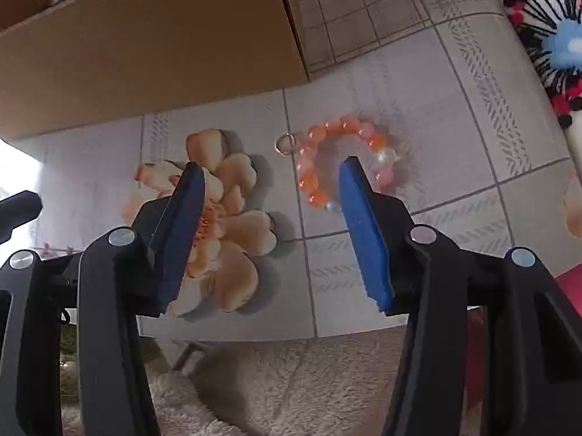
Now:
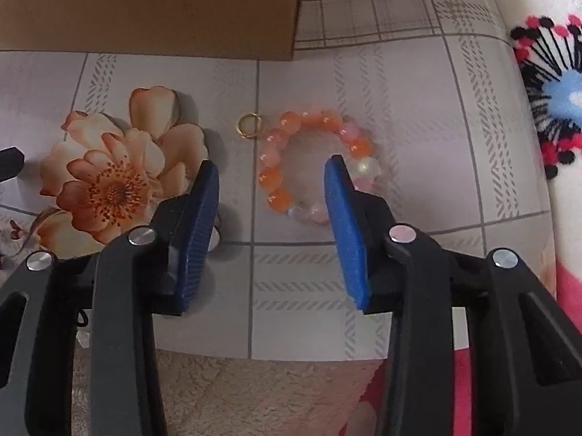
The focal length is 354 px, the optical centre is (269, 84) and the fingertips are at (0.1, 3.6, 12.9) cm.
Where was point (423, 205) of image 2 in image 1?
[440, 177]
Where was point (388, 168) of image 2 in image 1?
[404, 153]
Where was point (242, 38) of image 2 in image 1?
[262, 75]
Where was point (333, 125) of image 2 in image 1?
[352, 128]
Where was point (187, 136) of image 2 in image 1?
[236, 164]
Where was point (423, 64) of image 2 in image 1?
[420, 56]
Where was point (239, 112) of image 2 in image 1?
[275, 135]
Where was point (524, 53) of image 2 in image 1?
[519, 17]
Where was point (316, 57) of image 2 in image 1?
[330, 73]
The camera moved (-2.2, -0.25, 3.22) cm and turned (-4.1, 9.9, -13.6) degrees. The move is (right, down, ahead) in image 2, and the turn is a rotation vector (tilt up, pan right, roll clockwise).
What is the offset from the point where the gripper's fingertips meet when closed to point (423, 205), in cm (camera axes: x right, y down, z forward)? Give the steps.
In image 1: (440, 177)
Lens distortion: noticeable, but triangulation still works here
Without the rotation = (440, 177) rotated by (4.1, -9.9, 13.6) degrees = (347, 174)
Parallax in x = 347 - 423 = -76 px
Pixels from centre = 347 - 269 = 78 px
Depth = (focal length × move right - pixels from centre × move ahead) / parallax = (354 × (-2.2) - 78 × 3.22) / (-76) = (-778.8 - 251.16) / (-76) = -1029.96 / (-76) = 13.6 cm
Right of the camera ≈ 6.7 cm
Down from the camera ≈ 5.2 cm
From the fingertips = (right, down, depth) - fingertips = (6.7, 5.2, 13.6) - (0.1, 3.6, 12.9) = (6.6, 1.6, 0.7) cm
Between the fingers? no
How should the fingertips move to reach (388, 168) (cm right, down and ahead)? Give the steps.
In image 1: (404, 153)
Lens distortion: small
Without the rotation = (404, 153) rotated by (4.1, -9.9, 13.6) degrees = (321, 146)
Parallax in x = 321 - 388 = -67 px
Pixels from centre = 321 - 269 = 52 px
Depth = (focal length × move right - pixels from centre × move ahead) / parallax = (354 × (-2.2) - 52 × 3.22) / (-67) = (-778.8 - 167.44) / (-67) = -946.24 / (-67) = 14.1 cm
Right of the camera ≈ 5.0 cm
Down from the camera ≈ 3.5 cm
From the fingertips = (right, down, depth) - fingertips = (5.0, 3.5, 14.1) - (0.1, 3.6, 12.9) = (4.9, -0.1, 1.2) cm
Between the fingers? maybe
